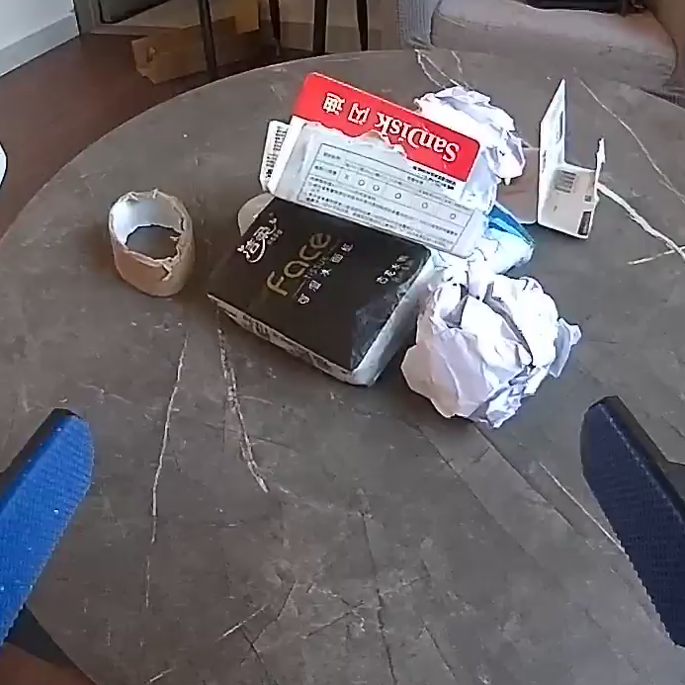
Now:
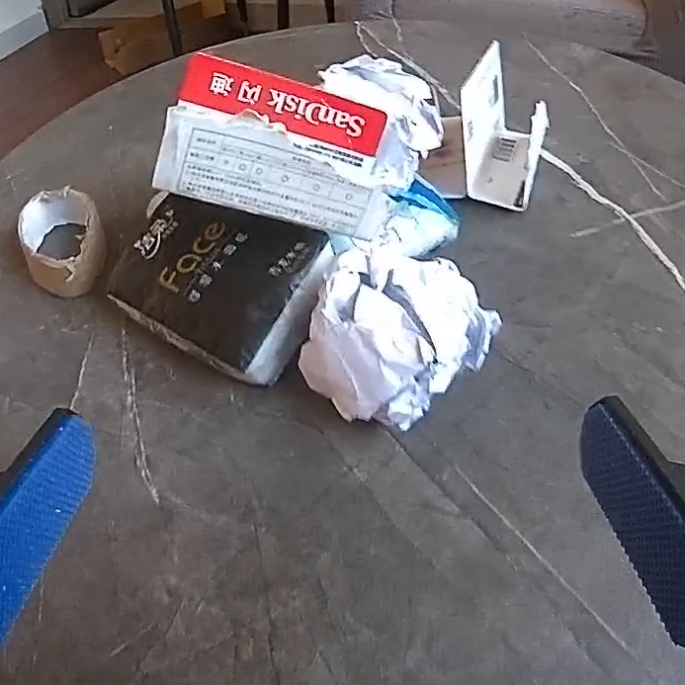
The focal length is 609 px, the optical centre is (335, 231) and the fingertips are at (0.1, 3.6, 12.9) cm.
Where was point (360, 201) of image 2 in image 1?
[462, 220]
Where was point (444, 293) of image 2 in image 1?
[533, 307]
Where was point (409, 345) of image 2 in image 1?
[509, 351]
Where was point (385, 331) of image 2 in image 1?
[488, 338]
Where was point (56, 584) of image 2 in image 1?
[163, 571]
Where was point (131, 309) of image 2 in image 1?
[234, 310]
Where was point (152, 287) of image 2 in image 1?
[259, 289]
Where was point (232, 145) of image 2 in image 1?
[355, 162]
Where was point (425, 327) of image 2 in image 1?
[523, 335]
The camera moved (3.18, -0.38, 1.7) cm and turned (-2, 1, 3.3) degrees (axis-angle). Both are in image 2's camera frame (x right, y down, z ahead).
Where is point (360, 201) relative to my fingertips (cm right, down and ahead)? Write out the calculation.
Match in image 1: (462, 220)
Lens distortion: small
Corrected for the turn = (462, 220) rotated by (2, -1, -3.3) degrees = (450, 192)
Shift in x = 450 - 360 = 90 px
Pixels from centre = 450 - 335 = 115 px
Depth = (focal length * move right - pixels from centre * move ahead) / shift = (609 * 3.18 - 115 * 1.7) / 90 = (1936.62 - 195.5) / 90 = 1741.12 / 90 = 19.3 cm
Right of the camera = (x - centre x) * depth / focal length = (360 - 335) * 19.3 / 609 = 0.8 cm
Down from the camera = (y - centre y) * depth / focal length = (201 - 231) * 19.3 / 609 = -1.0 cm
From the fingertips = (right, down, depth) - fingertips = (0.8, -1.0, 19.3) - (0.1, 3.6, 12.9) = (0.7, -4.6, 6.4) cm
Would closing now pinch that exact spot? no
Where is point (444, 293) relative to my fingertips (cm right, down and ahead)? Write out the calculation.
Match in image 1: (533, 307)
Lens distortion: too large to triangulate
Depth ~ 17.7 cm
Right of the camera = (x - centre x) * depth / focal length = (444 - 335) * 17.7 / 609 = 3.2 cm
Down from the camera = (y - centre y) * depth / focal length = (293 - 231) * 17.7 / 609 = 1.8 cm
From the fingertips = (right, down, depth) - fingertips = (3.2, 1.8, 17.7) - (0.1, 3.6, 12.9) = (3.1, -1.8, 4.8) cm
Would closing now pinch that exact spot? no
